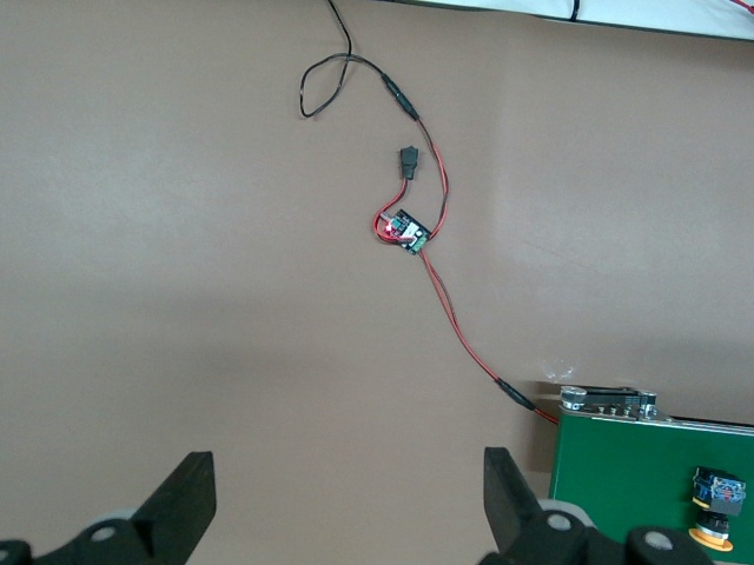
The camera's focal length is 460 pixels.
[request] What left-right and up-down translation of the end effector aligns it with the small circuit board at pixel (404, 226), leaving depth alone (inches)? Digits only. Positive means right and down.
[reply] [1.5, -4.0]
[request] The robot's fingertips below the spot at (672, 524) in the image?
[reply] no
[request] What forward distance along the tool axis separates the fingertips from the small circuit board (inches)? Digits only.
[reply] 15.8
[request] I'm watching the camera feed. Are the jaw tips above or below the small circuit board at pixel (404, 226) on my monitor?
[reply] below
